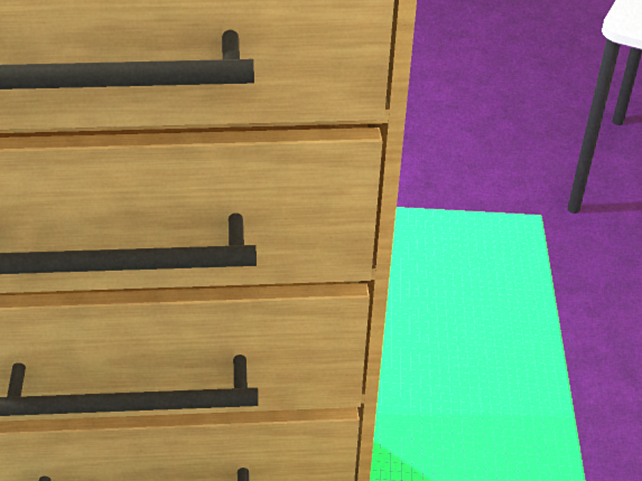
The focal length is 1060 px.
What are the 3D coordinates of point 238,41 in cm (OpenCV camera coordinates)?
(-3.8, -9.2, 48.9)

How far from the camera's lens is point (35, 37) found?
19.16 inches

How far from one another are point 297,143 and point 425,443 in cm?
48.6

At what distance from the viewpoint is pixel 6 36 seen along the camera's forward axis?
485mm

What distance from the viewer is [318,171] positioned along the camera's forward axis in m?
0.553

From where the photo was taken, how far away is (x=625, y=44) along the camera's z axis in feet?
6.704

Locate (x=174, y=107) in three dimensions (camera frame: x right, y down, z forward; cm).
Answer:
(-7.2, -6.5, 51.9)

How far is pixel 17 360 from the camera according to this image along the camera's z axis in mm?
629

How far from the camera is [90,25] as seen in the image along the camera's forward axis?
0.485 m

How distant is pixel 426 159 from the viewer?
8.126ft

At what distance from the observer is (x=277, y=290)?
618mm

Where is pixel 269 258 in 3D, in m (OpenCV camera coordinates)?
(-0.029, 0.010, 0.591)

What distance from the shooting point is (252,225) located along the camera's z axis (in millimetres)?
573
